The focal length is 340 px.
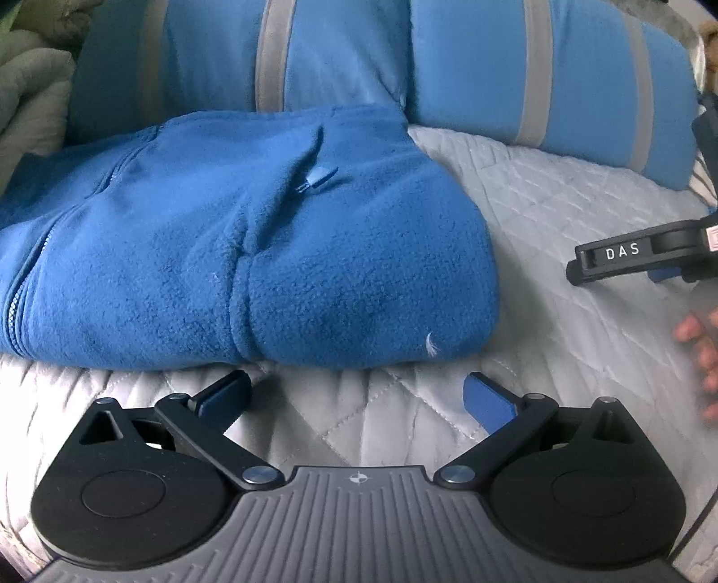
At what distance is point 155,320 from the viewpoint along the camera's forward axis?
0.109 meters

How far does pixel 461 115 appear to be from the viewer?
404 mm

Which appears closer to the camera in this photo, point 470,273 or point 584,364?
point 470,273

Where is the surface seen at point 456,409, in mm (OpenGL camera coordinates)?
(41, -45, -128)

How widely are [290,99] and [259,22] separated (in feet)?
0.444

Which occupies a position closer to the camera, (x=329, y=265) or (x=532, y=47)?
(x=329, y=265)

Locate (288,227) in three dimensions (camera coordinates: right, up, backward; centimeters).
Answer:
(-2.8, 2.9, -12.7)

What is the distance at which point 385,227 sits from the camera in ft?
0.409

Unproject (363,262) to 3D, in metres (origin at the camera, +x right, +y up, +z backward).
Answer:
(0.002, 0.013, -0.115)

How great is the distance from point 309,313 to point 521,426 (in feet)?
0.243

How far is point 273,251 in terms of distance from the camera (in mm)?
117

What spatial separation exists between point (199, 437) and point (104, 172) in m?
0.270

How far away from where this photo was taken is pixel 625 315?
0.168 meters

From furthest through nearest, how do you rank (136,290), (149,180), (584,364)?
1. (149,180)
2. (584,364)
3. (136,290)

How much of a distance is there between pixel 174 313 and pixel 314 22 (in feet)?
1.452

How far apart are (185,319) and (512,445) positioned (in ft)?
0.362

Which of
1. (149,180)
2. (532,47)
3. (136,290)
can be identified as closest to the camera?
(136,290)

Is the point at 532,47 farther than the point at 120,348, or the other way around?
the point at 532,47

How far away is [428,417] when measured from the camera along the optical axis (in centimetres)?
12.6

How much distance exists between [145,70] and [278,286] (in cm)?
50.3

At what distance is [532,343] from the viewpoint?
155 millimetres

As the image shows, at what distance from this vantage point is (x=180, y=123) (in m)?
0.262

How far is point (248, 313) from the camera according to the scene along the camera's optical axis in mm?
107
